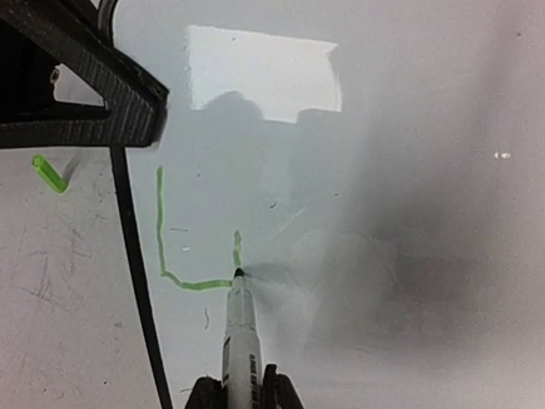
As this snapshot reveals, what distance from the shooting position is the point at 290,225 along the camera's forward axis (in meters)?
0.134

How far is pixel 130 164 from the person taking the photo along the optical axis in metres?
0.137

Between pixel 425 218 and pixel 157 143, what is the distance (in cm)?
8.6

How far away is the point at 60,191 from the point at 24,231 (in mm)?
47

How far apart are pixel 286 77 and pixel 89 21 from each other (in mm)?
70

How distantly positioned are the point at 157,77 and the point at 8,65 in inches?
2.17

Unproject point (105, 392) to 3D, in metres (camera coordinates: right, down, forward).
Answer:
(-0.103, 0.121, 0.243)

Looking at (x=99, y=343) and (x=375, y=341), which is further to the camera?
(x=99, y=343)

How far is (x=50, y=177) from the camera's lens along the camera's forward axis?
319mm

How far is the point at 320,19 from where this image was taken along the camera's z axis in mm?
106

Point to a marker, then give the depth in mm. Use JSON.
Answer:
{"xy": [239, 334], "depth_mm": 110}

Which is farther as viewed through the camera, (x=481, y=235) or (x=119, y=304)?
(x=119, y=304)

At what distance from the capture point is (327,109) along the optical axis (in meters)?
0.117

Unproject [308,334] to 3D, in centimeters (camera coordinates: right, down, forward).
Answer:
(1.3, 4.7, 15.1)

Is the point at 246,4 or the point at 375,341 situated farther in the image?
the point at 375,341

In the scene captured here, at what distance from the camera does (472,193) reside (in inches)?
4.62

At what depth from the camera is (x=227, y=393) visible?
0.285 ft

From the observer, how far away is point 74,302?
280 mm
